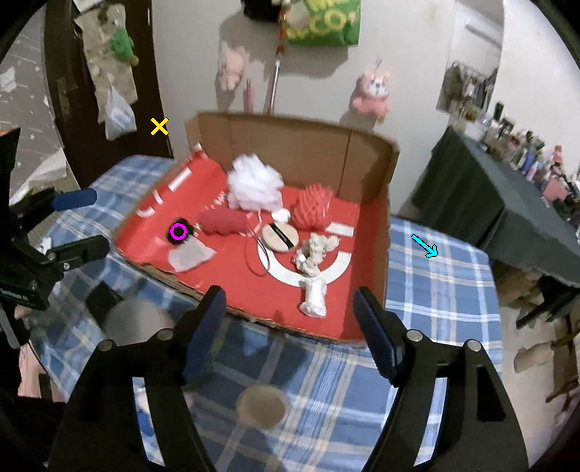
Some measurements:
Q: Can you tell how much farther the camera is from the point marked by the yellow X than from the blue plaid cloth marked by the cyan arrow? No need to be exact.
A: 102 centimetres
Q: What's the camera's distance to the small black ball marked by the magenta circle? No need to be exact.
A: 30 centimetres
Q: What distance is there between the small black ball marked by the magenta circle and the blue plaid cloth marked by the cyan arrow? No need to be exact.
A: 41 centimetres
